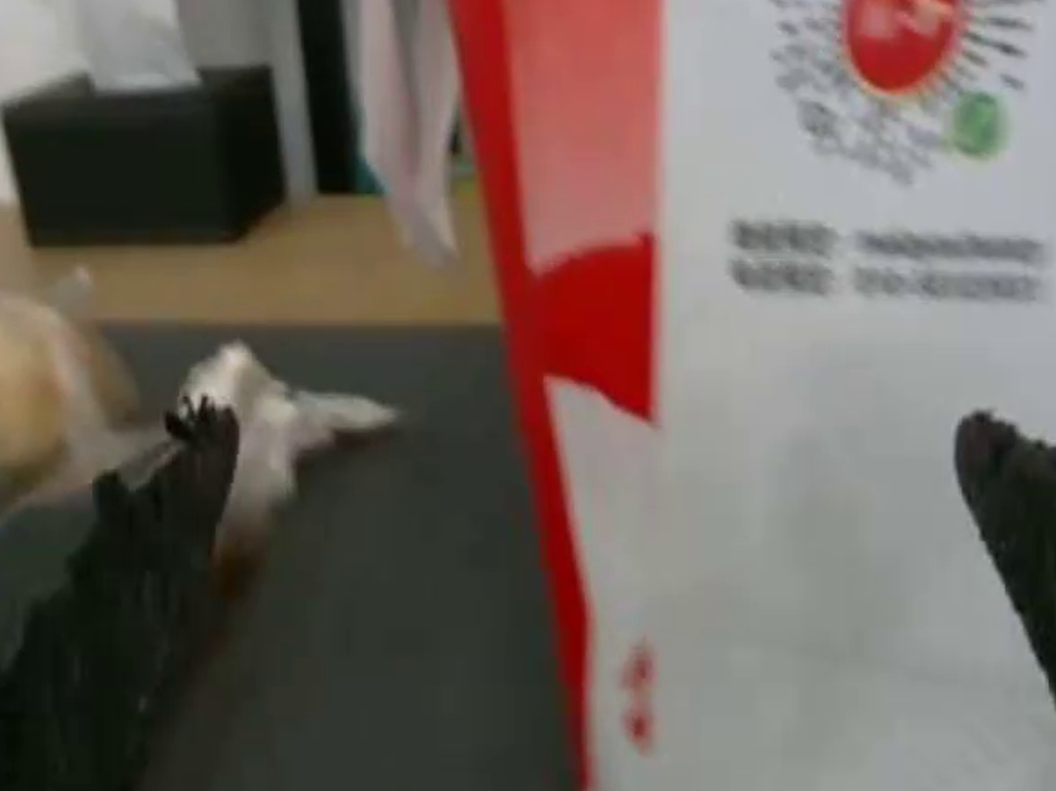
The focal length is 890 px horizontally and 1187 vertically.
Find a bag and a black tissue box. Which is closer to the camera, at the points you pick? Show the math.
Bag: at (899, 111), depth ~ 16.1 cm
Black tissue box: at (180, 162), depth ~ 74.1 cm
Comparison: 16.1 < 74.1
Closer: bag
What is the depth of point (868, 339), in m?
0.173
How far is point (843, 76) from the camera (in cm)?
16.3
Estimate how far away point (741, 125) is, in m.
0.170
